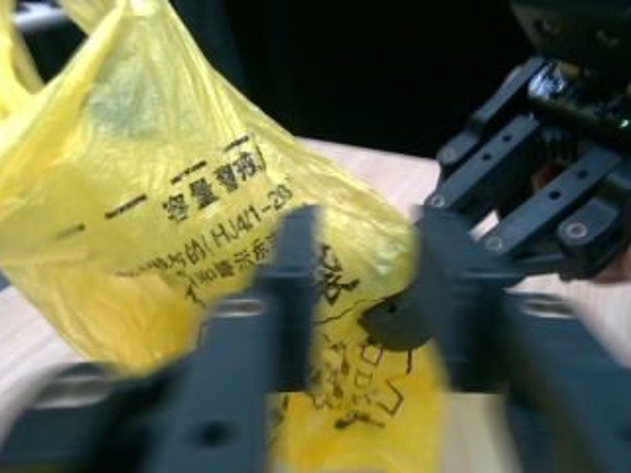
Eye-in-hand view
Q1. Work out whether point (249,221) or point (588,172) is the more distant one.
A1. point (588,172)

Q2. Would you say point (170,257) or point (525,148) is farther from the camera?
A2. point (525,148)

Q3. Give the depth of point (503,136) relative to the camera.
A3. 157mm

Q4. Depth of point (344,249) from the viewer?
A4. 111mm

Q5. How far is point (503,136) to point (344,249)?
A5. 88mm

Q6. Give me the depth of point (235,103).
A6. 111mm

